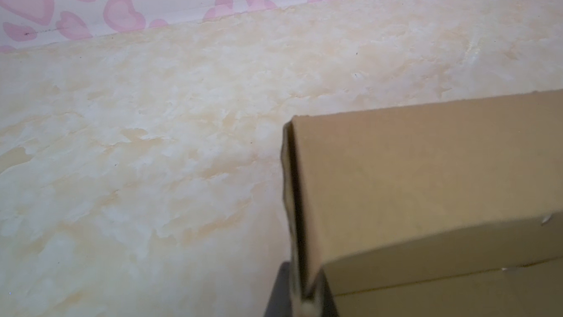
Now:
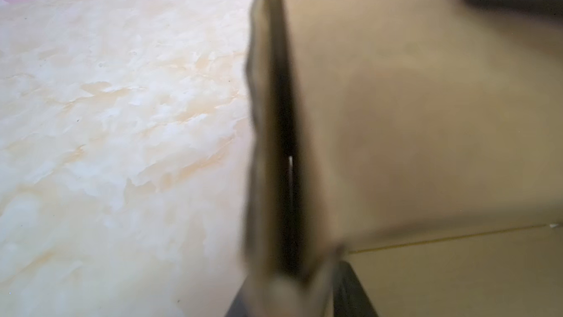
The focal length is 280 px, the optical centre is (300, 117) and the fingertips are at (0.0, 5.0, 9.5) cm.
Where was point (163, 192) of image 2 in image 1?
[183, 248]
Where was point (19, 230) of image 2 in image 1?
[56, 266]
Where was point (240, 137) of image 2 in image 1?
[256, 201]
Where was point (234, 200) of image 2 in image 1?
[246, 265]
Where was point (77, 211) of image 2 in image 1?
[107, 255]
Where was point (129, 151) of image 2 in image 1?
[157, 201]
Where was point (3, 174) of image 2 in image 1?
[48, 209]
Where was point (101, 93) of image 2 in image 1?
[138, 140]
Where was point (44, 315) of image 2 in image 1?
out of view
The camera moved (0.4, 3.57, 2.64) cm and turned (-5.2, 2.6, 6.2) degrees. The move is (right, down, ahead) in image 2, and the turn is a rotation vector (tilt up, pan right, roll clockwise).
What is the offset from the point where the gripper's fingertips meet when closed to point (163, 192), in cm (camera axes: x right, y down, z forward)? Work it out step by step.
Match in image 1: (183, 248)
Lens distortion: small, but non-square pixels can throw off triangulation
Estimated depth: about 19.3 cm
Right of the camera: about -9.4 cm
Down from the camera: about 4.9 cm
Offset = (right, down, depth) - fingertips = (-9.4, 4.9, 19.3) - (0.0, 5.0, 9.5) = (-9.4, -0.1, 9.8) cm
Is that point where the fingertips would close? no
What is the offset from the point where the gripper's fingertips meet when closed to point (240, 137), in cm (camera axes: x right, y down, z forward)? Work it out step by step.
Match in image 1: (256, 201)
Lens distortion: small, but non-square pixels can throw off triangulation
Estimated depth: about 21.9 cm
Right of the camera = (x - centre x) * depth / focal length = (240 - 300) * 21.9 / 280 = -4.7 cm
Down from the camera = (y - centre y) * depth / focal length = (137 - 117) * 21.9 / 280 = 1.6 cm
Offset = (right, down, depth) - fingertips = (-4.7, 1.6, 21.9) - (0.0, 5.0, 9.5) = (-4.7, -3.4, 12.4) cm
Is that point where the fingertips would close? no
